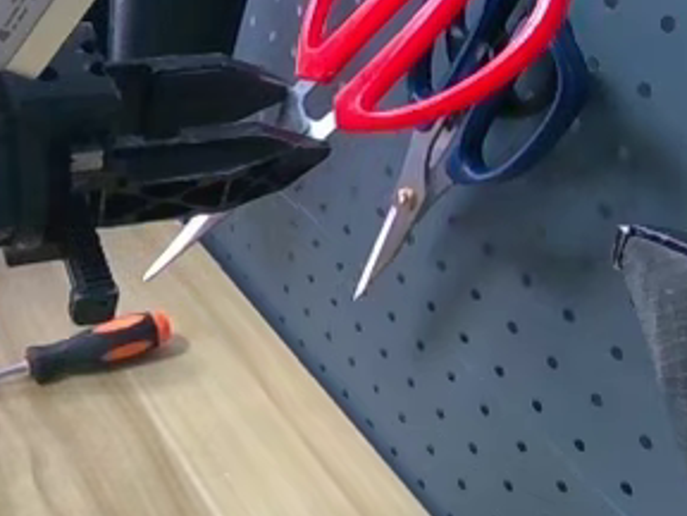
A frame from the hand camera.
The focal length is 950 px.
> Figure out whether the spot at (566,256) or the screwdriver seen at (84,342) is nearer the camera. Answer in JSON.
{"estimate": "spot at (566,256)"}
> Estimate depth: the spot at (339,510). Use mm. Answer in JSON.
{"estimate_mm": 474}
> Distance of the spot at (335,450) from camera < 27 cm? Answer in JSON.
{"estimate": false}
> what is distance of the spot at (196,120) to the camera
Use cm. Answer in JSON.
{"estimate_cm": 27.9}
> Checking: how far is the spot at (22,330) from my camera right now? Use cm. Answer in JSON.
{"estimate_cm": 54.4}
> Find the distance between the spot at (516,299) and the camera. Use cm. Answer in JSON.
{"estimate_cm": 40.9}
